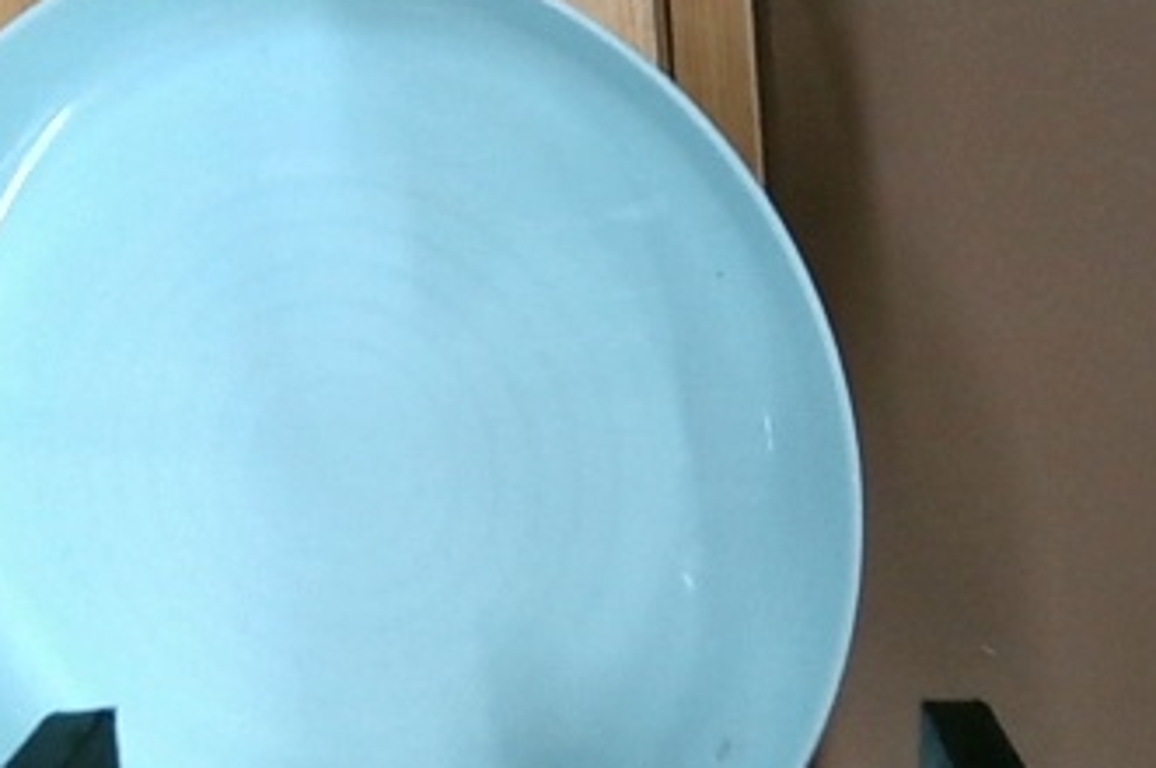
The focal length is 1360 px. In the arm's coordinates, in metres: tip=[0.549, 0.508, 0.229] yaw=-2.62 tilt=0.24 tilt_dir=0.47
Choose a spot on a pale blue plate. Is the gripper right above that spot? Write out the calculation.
Pale blue plate: pixel (333, 371)
Where the gripper would land: (623, 569)
Error right in the image ≈ -0.048 m
Error up in the image ≈ 0.030 m
Image right, in the arm's axes = (cos(yaw), sin(yaw)) = (cos(-2.62), sin(-2.62)) = (-0.867, -0.498)
Image up, in the arm's axes = (-sin(yaw), cos(yaw)) = (0.498, -0.867)
Move = error right · image right + error up · image up = -0.048 · (-0.867, -0.498) + 0.030 · (0.498, -0.867) = (0.057, -0.002) m
Goal = tip + move = (0.549, 0.508) + (0.057, -0.002) = (0.606, 0.506) m
Length of the move = √(0.057² + (-0.002)²) = 0.057 m
Lined up (within 0.02 m)? 0.057 ≥ 0.02, so no
